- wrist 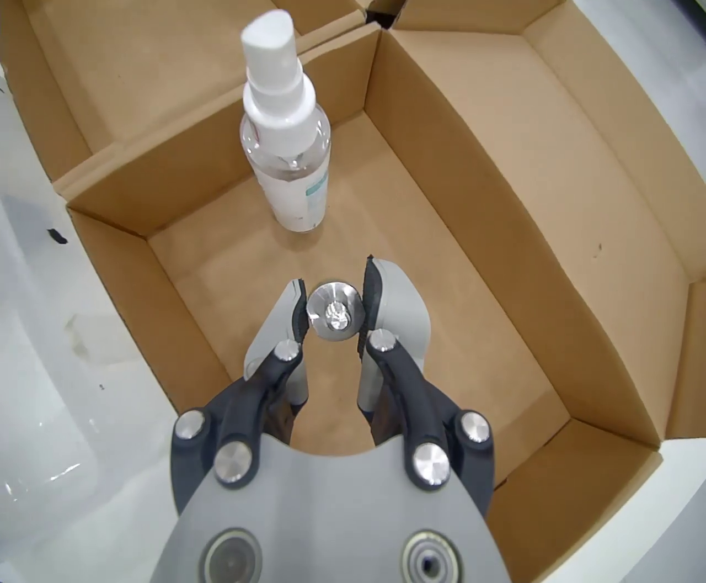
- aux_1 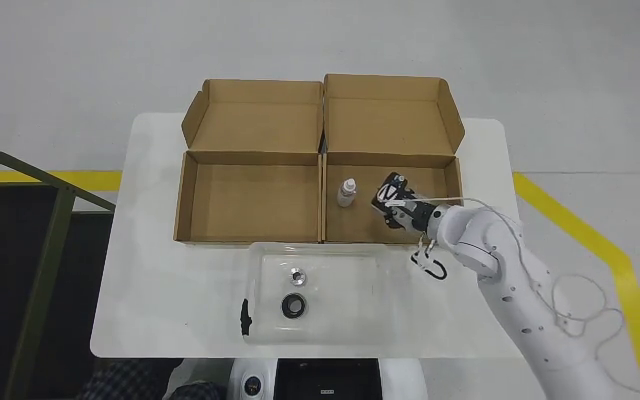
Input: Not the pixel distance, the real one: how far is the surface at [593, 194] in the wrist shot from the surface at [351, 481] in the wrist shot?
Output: about 10.3 in
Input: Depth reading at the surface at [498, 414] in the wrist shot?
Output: about 8.0 in
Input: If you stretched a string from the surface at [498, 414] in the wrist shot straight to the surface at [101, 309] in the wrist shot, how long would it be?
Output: about 12.5 in
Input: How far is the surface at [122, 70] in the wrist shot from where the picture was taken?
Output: about 8.2 in
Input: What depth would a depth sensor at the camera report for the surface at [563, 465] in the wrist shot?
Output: about 6.9 in
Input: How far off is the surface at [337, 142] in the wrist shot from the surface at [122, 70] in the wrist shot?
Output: about 7.7 in
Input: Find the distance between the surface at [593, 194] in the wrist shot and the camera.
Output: about 7.5 in
